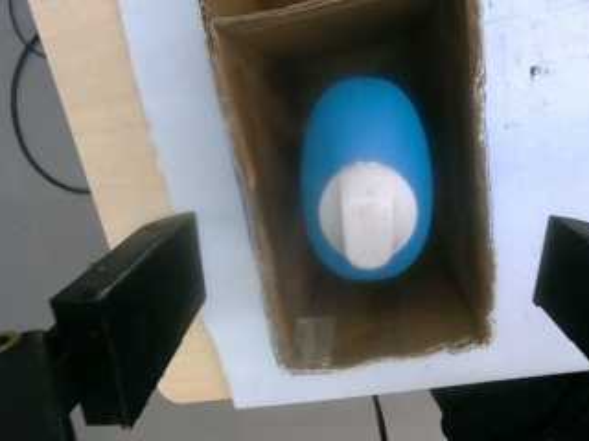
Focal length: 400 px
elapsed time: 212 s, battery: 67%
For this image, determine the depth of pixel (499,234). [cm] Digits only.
31.0
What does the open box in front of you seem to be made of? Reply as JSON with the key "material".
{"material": "cardboard"}
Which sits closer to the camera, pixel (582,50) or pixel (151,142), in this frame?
pixel (582,50)
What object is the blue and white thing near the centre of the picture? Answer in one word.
Bottle
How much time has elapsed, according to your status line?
The elapsed time is 212 seconds.
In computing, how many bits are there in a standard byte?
Eight bits
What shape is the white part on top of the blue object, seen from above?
Round, with a raised spout
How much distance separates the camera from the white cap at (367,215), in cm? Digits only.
12.2
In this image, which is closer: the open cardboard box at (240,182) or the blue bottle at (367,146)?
blue bottle
